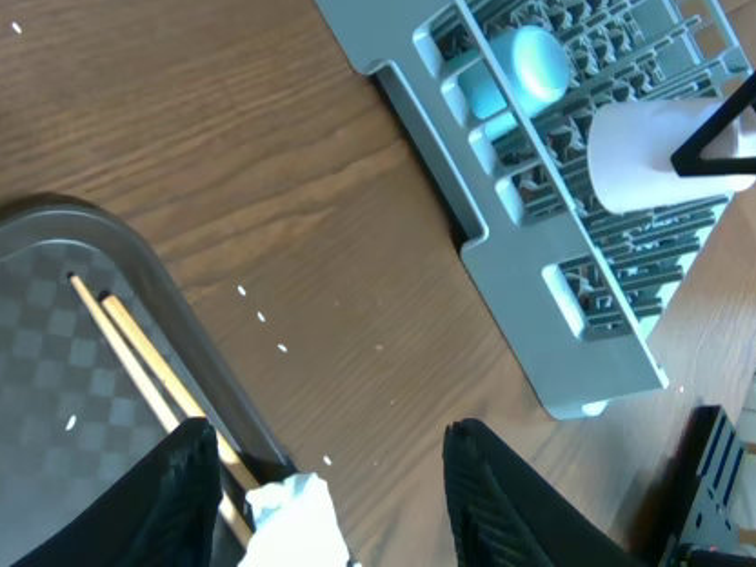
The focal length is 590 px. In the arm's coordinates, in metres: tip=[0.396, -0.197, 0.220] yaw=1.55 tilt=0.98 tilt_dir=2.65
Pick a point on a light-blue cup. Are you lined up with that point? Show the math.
Light-blue cup: at (527, 49)
Going straight down, the gripper lands at: (55, 460)
Gap right in the image ≈ 0.233 m
Gap up in the image ≈ 0.268 m
Image right, in the arm's axes = (cos(yaw), sin(yaw)) = (cos(1.55), sin(1.55)) = (0.021, 1.000)
Image up, in the arm's axes = (-sin(yaw), cos(yaw)) = (-1.000, 0.021)
Move = gap right × image right + gap up × image up = 0.233 × (0.021, 1.000) + 0.268 × (-1.000, 0.021) = (-0.263, 0.239) m
Goal = tip + move = (0.396, -0.197) + (-0.263, 0.239) = (0.133, 0.042) m
Length of the move = √((-0.263)² + 0.239²) = 0.355 m
Lined up (within 0.02 m)? 0.355 ≥ 0.02, so no
